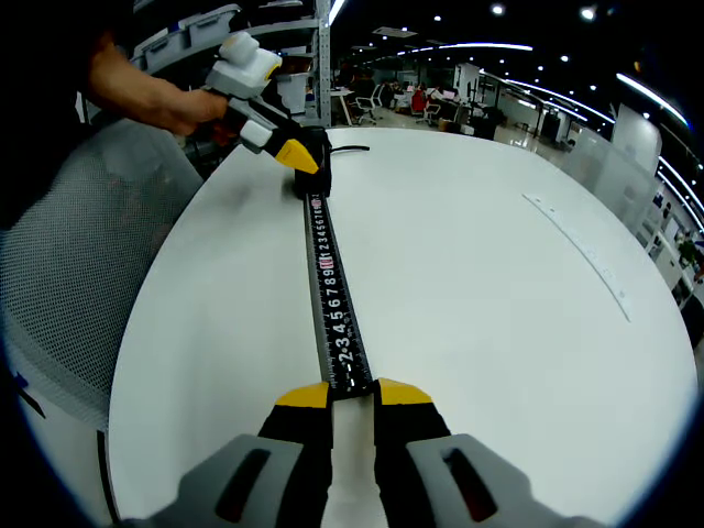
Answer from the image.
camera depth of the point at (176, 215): 0.290 m
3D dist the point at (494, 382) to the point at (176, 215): 0.456 m
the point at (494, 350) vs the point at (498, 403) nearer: The point at (498, 403)
